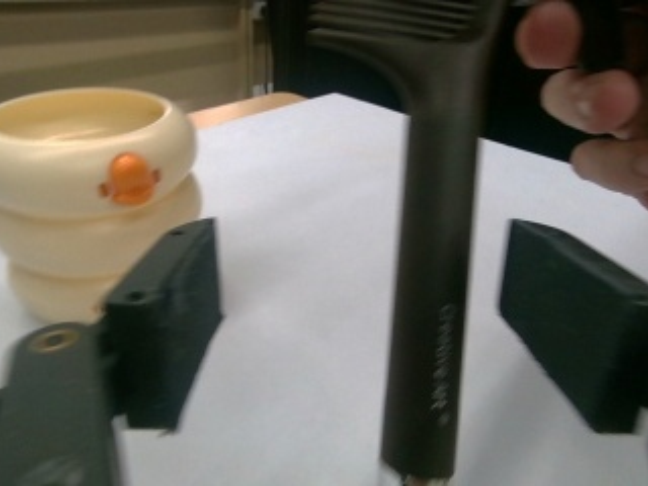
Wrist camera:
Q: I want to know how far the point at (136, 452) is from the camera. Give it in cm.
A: Depth: 17.6 cm.
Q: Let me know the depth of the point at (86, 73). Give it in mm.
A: About 1360 mm from the camera.
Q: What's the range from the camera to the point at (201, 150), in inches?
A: Roughly 16.8 in.
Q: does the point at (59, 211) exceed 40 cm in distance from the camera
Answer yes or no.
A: no
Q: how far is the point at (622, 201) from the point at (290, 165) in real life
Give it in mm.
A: Straight line: 296 mm.
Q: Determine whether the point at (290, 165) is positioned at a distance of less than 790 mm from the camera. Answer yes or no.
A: yes
